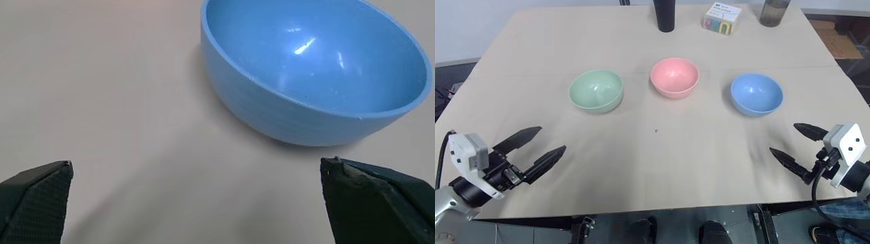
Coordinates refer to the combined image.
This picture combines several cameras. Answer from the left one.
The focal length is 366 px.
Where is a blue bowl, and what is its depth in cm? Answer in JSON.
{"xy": [315, 59], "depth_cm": 25.3}
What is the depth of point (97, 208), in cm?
17.1
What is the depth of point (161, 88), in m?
0.233
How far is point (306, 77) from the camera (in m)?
0.248
